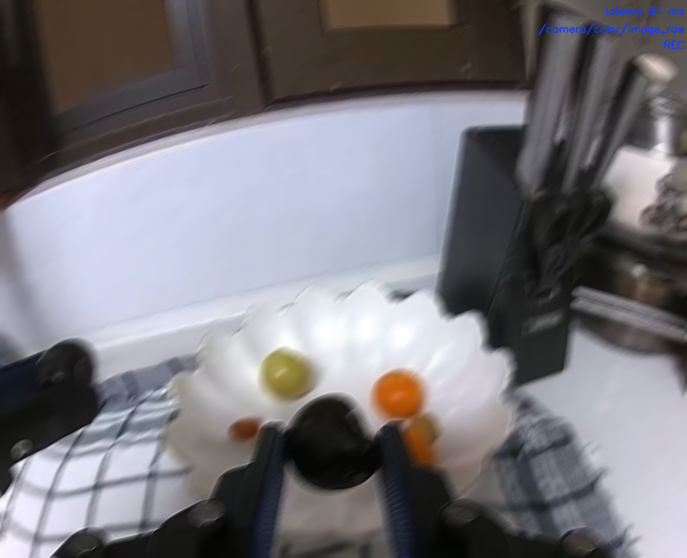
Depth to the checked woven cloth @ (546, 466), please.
282 millimetres
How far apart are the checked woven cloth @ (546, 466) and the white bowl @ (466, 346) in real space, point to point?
129 millimetres
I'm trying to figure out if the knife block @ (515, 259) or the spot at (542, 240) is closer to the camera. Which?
the spot at (542, 240)
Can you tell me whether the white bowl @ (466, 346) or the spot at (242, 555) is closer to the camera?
the spot at (242, 555)
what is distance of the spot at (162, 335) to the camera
457 millimetres
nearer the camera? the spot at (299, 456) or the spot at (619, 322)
the spot at (299, 456)
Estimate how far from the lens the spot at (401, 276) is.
498 millimetres
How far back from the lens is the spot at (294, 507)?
273 millimetres
